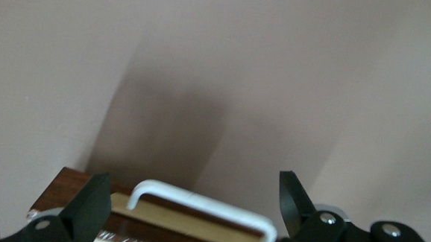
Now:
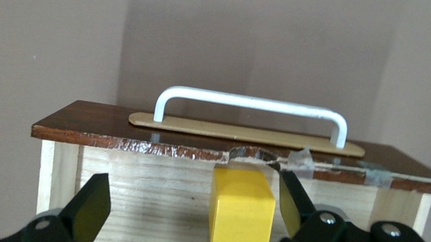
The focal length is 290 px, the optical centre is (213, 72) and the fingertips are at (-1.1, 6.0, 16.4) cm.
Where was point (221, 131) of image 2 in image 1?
[178, 224]
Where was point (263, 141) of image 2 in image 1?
[209, 239]
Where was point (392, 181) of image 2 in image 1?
out of view
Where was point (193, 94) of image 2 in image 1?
[163, 192]
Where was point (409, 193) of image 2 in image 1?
out of view
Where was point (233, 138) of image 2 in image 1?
[186, 233]
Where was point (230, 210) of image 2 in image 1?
out of view
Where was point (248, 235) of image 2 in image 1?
out of view
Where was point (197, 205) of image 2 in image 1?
out of view
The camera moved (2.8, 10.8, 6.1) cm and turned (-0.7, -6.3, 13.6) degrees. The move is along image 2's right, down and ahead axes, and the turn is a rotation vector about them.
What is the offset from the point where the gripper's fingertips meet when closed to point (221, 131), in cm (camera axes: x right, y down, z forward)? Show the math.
In image 1: (178, 224)
Lens distortion: small
Corrected for the turn = (178, 224) rotated by (0.7, 6.3, -13.6) degrees = (246, 220)
Shift in y = 220 - 131 = 89 px
Pixels from centre = 220 - 72 = 148 px
Depth = (focal length * move down - pixels from centre * move ahead) / shift = (290 * 10.8 - 148 * 6.1) / 89 = (3132 - 902.8) / 89 = 2229.2 / 89 = 25.0 cm
Right of the camera = (x - centre x) * depth / focal length = (221 - 213) * 25.0 / 290 = 0.7 cm
Down from the camera = (y - centre y) * depth / focal length = (131 - 72) * 25.0 / 290 = 5.1 cm
From the fingertips = (right, down, depth) - fingertips = (0.7, 5.1, 25.0) - (-1.1, 6.0, 16.4) = (1.8, -0.9, 8.6) cm
Between the fingers? no
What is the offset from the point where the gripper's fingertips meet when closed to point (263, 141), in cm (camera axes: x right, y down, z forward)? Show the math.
In image 1: (209, 239)
Lens distortion: small
Corrected for the turn = (209, 239) rotated by (0.7, 6.3, -13.6) degrees = (280, 229)
Shift in y = 229 - 141 = 88 px
Pixels from centre = 229 - 72 = 157 px
Depth = (focal length * move down - pixels from centre * move ahead) / shift = (290 * 10.8 - 157 * 6.1) / 88 = (3132 - 957.7) / 88 = 2174.3 / 88 = 24.7 cm
Right of the camera = (x - centre x) * depth / focal length = (263 - 213) * 24.7 / 290 = 4.3 cm
Down from the camera = (y - centre y) * depth / focal length = (141 - 72) * 24.7 / 290 = 5.9 cm
From the fingertips = (right, down, depth) - fingertips = (4.3, 5.9, 24.7) - (-1.1, 6.0, 16.4) = (5.4, -0.1, 8.3) cm
Between the fingers? no
